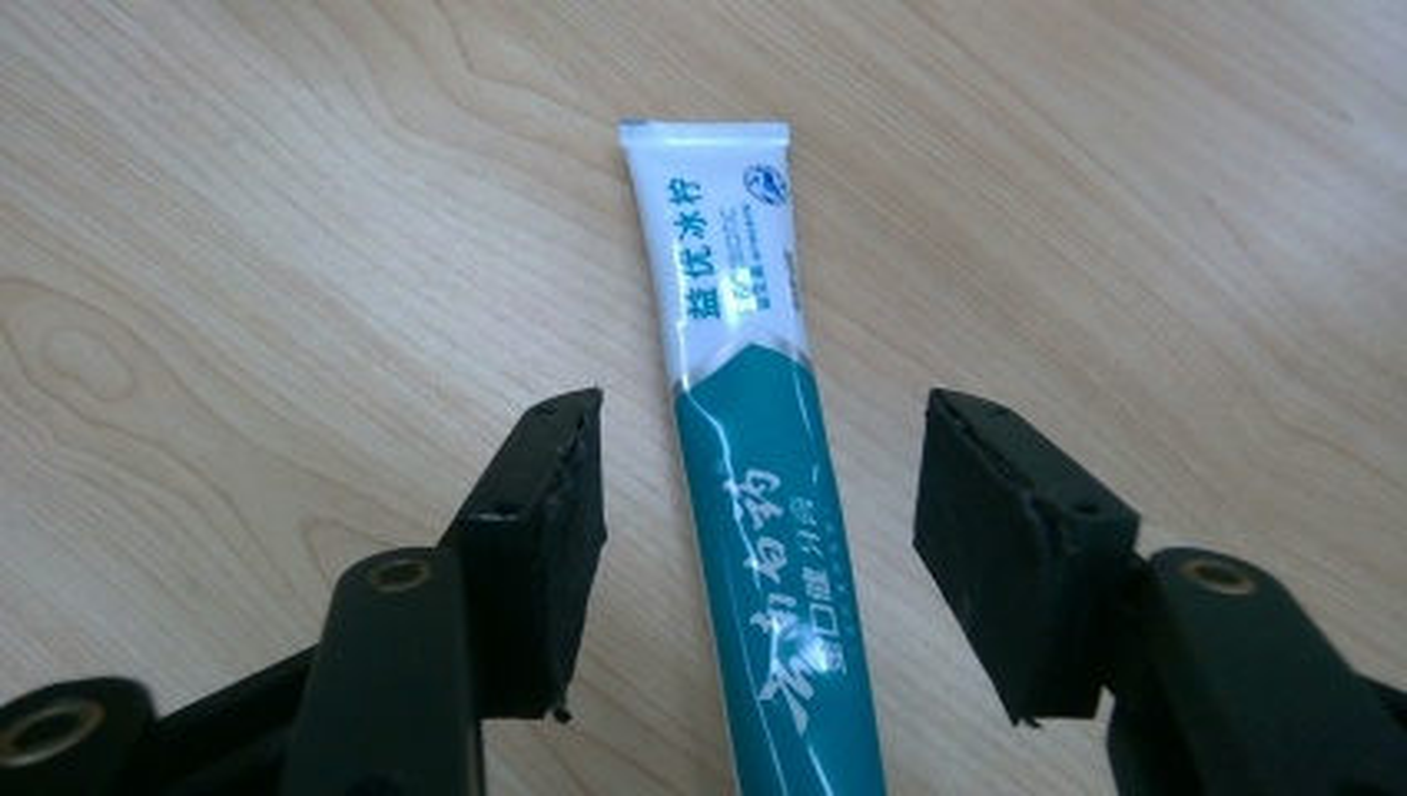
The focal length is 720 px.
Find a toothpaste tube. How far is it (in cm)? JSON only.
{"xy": [705, 167], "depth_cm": 18.4}
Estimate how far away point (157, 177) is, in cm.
18.4
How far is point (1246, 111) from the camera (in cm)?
22.4
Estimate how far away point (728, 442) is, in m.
0.160
